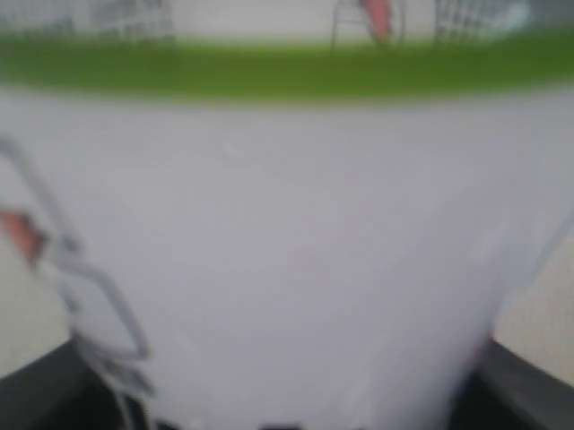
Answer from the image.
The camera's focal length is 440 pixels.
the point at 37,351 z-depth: 175 millimeters.
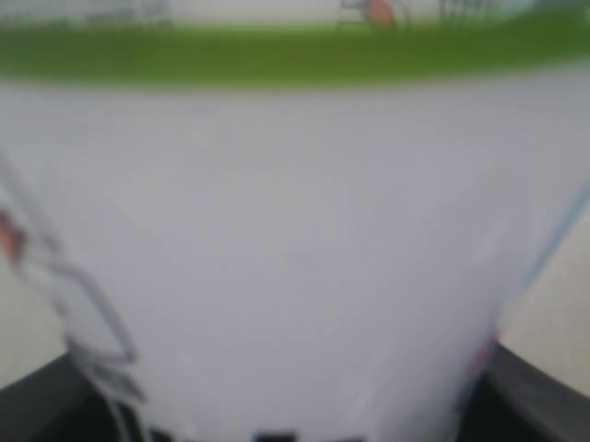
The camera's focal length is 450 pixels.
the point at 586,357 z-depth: 135 millimeters.
